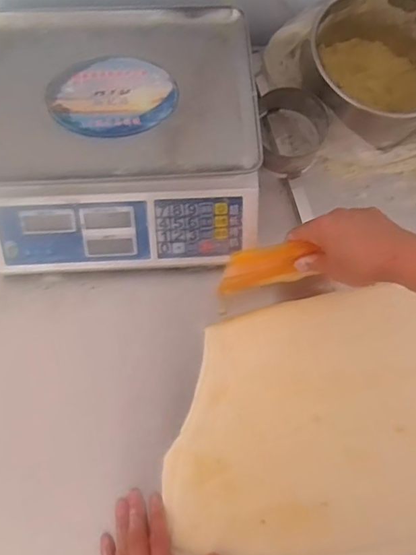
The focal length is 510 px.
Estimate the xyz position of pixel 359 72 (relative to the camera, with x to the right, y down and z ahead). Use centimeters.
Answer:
(22.1, -30.0, 73.7)

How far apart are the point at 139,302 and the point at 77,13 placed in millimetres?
375

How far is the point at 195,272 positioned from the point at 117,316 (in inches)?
4.65

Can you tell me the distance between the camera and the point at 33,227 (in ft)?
2.005

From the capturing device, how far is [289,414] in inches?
24.25

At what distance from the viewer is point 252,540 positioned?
0.578 metres

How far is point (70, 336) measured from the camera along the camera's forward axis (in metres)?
0.663

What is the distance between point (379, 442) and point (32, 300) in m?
0.469

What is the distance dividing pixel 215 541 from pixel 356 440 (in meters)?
0.201

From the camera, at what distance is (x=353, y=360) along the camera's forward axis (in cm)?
63.2

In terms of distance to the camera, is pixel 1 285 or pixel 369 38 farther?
pixel 369 38

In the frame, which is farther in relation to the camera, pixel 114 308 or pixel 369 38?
pixel 369 38

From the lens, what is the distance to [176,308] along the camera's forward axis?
674 millimetres

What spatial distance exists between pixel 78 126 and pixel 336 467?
1.659ft

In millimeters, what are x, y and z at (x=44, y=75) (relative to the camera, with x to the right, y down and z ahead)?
(-199, -245, 612)

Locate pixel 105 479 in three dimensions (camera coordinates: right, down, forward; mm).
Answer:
(-130, 255, 649)

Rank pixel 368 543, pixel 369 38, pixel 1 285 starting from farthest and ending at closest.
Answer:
pixel 369 38, pixel 1 285, pixel 368 543

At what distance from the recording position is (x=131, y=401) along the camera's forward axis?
669 mm

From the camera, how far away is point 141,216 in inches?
24.19

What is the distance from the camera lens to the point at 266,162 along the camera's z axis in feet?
2.223

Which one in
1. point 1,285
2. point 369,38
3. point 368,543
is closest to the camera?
point 368,543

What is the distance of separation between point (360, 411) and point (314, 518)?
0.444ft

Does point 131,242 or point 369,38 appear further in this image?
point 369,38
